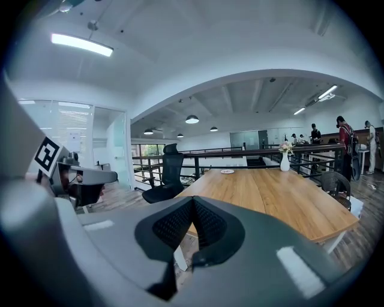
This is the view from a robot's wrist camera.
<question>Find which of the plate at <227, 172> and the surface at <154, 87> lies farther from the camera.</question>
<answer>surface at <154, 87></answer>
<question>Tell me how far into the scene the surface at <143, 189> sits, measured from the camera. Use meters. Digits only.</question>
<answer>2.23</answer>
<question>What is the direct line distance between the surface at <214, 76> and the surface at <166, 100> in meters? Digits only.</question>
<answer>1.07</answer>
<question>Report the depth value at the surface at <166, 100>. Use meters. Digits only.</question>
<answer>1.71</answer>
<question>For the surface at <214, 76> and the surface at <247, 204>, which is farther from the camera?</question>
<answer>surface at <214, 76></answer>
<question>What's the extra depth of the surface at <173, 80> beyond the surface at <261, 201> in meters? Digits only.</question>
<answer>1.17</answer>
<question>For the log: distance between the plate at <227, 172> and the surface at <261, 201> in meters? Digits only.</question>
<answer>0.59</answer>
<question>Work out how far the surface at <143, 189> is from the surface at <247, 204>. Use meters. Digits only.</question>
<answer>2.62</answer>
